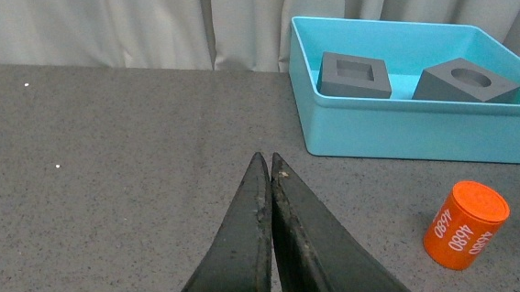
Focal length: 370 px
In a straight line, how far is the orange cylinder at (474,210) from the fingertips?
A: 66.1 cm B: 16.0 cm C: 32.5 cm D: 134.2 cm
C

